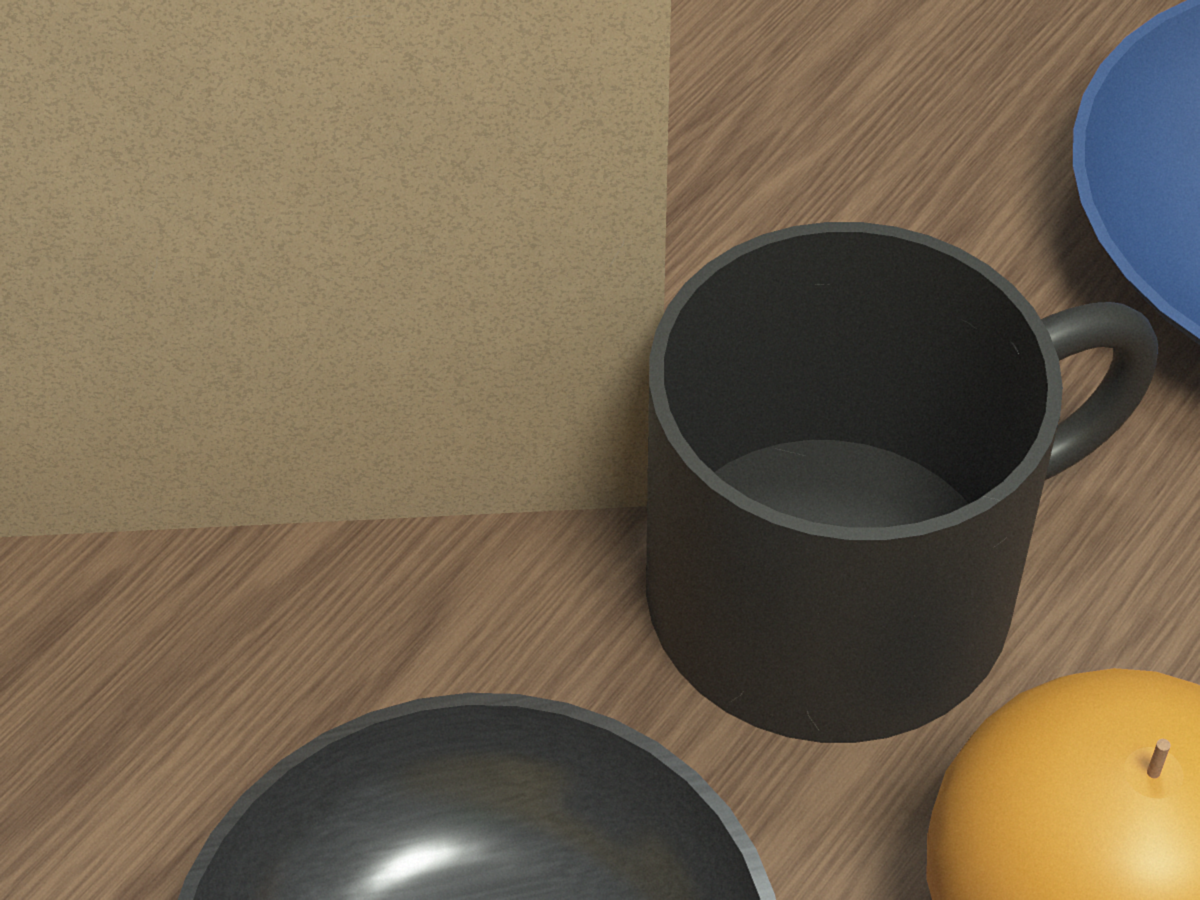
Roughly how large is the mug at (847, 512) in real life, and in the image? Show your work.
Actual size ≈ 11.4 cm
Opposite edges: (770, 731), (943, 242)
Apparent size = √((943 − 770)² + (731 − 242)²) = 519 px
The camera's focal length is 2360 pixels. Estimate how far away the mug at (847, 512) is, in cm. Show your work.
Depth = focal length × actual size ÷ apparent size = 2360 × 11.4 ÷ 519 = 51.8 cm
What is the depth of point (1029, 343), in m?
0.50
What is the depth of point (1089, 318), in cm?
51.1
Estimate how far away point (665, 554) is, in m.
0.51
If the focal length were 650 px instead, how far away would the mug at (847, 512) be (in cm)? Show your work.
Depth = focal length × actual size ÷ apparent size = 650 × 11.4 ÷ 519 = 14.3 cm
